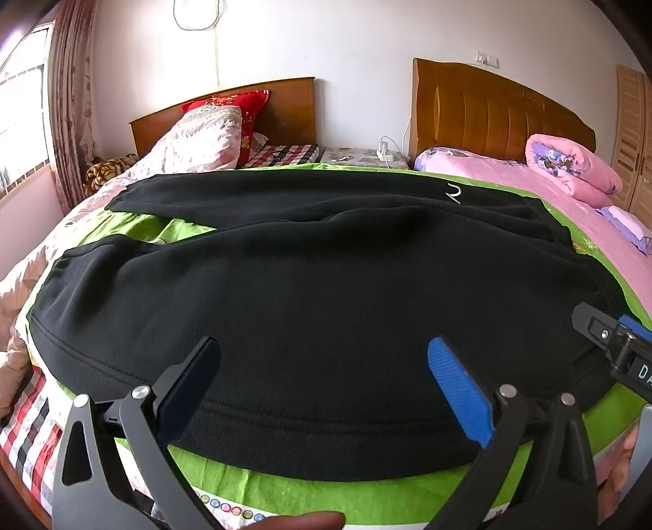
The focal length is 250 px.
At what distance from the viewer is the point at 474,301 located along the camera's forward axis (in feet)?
0.610

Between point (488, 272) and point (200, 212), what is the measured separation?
36.4 cm

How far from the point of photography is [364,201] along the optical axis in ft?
0.973

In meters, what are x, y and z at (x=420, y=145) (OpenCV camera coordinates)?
(0.579, -0.746, 1.311)

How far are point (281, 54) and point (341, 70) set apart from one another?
1.289ft

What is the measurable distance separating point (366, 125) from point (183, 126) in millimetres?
1119

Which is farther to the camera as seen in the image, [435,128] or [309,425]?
[435,128]

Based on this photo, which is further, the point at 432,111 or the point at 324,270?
the point at 432,111

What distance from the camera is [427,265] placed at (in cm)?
22.1

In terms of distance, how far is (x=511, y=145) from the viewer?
1155 millimetres

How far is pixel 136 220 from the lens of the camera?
1.042ft

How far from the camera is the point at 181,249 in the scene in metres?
0.235

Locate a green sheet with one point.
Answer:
(367, 489)

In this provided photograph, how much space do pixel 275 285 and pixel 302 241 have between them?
0.055 meters

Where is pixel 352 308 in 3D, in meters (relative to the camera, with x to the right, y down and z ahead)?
(0.021, 0.030, 0.188)

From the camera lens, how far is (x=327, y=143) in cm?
150.4

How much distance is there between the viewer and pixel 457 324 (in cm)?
17.0

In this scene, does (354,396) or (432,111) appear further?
(432,111)
